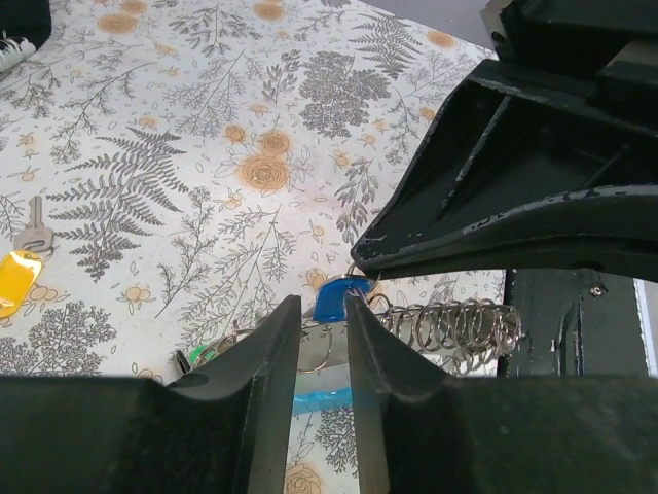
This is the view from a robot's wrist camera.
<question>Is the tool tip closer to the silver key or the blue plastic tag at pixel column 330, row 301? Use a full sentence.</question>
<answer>Of the blue plastic tag at pixel column 330, row 301 and the silver key, the fingertips are closer to the blue plastic tag.</answer>
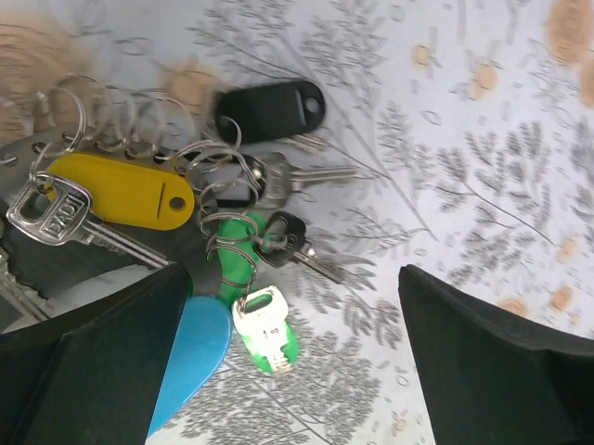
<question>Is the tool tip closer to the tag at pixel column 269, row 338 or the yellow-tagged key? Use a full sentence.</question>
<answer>Of the yellow-tagged key and the tag at pixel column 269, row 338, the fingertips are closer to the tag.</answer>
